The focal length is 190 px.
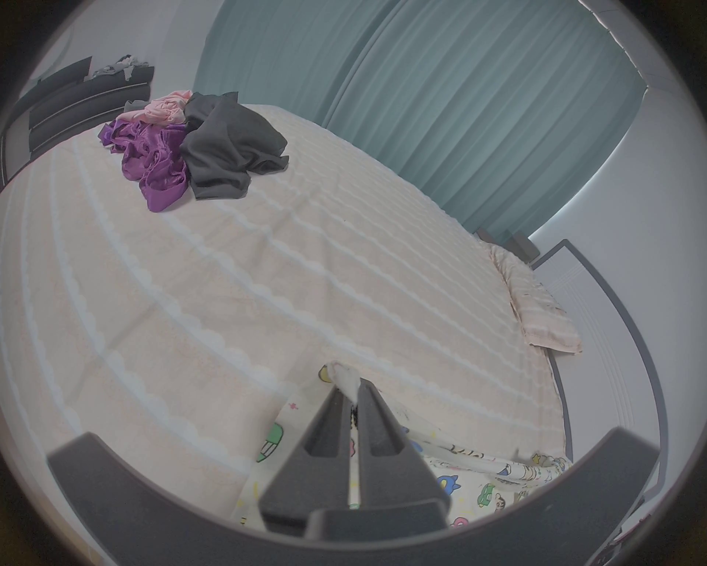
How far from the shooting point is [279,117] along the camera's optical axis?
2.323ft

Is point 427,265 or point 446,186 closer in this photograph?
point 427,265

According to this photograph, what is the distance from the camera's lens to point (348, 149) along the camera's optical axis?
794 millimetres

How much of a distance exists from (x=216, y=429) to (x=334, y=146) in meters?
0.95

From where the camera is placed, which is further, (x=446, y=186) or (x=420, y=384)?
(x=446, y=186)

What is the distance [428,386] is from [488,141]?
1452 mm

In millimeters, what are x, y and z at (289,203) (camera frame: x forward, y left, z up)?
(322, 113, 144)

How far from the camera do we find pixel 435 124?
925mm

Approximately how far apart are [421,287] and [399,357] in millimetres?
175

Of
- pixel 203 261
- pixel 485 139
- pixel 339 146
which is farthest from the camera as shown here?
pixel 485 139

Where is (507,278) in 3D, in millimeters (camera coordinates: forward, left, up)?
(741, -732, 20)

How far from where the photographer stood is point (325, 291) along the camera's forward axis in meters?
0.24

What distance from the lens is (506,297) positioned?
0.66m

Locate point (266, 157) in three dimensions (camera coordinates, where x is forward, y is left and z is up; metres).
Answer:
(0.314, 0.170, 0.247)

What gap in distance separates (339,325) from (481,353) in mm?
326

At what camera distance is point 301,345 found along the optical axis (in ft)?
0.62

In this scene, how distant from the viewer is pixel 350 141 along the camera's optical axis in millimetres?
1144

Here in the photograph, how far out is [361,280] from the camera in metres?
0.29

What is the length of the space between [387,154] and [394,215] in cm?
91.6

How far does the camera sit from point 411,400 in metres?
0.21

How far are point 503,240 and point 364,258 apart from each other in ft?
5.09

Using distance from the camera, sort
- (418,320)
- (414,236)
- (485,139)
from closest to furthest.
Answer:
(418,320) < (414,236) < (485,139)

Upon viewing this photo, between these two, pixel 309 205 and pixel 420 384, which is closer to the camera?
pixel 420 384
